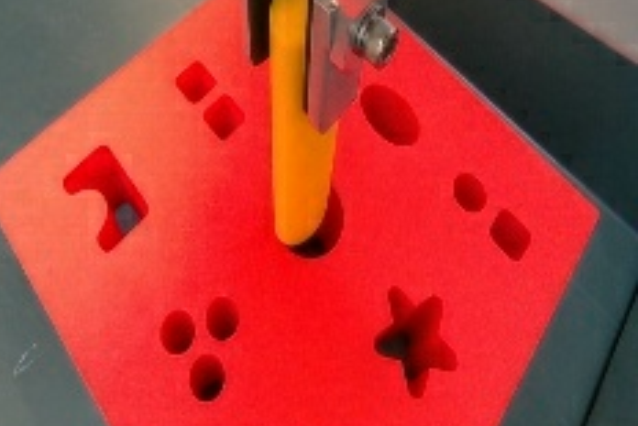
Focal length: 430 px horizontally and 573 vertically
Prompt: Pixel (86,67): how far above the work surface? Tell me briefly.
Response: Its height is 0.0 cm.

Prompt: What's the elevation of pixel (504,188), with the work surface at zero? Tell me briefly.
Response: It's 4.9 cm up.

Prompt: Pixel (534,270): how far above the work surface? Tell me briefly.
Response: It's 4.9 cm up.

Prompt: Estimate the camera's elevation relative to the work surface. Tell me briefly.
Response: It's 24.4 cm up.

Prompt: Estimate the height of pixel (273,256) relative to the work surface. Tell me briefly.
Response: It's 4.9 cm up.

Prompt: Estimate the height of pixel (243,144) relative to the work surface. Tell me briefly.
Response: It's 4.9 cm up.

